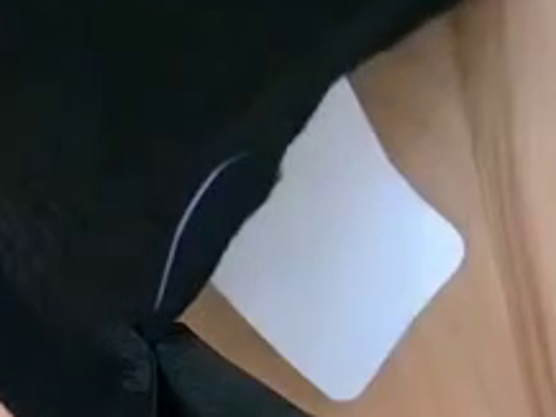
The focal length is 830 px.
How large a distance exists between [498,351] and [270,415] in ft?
0.284

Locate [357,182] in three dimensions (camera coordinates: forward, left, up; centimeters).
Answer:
(16.4, -1.4, 0.5)

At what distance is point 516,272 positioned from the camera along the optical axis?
159 millimetres

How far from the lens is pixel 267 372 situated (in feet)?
0.516

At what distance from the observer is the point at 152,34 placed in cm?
16.4

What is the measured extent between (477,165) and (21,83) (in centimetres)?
8.7

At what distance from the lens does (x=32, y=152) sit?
0.159 m

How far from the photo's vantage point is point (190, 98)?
0.532 ft

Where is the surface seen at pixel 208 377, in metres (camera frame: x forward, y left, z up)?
(0.087, 0.007, -0.018)

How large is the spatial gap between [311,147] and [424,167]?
20 mm

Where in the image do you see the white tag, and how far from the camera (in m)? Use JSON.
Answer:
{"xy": [344, 259], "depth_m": 0.161}

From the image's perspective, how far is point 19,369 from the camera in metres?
0.154

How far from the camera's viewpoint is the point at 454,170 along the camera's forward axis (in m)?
0.163

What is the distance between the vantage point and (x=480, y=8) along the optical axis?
0.168 metres
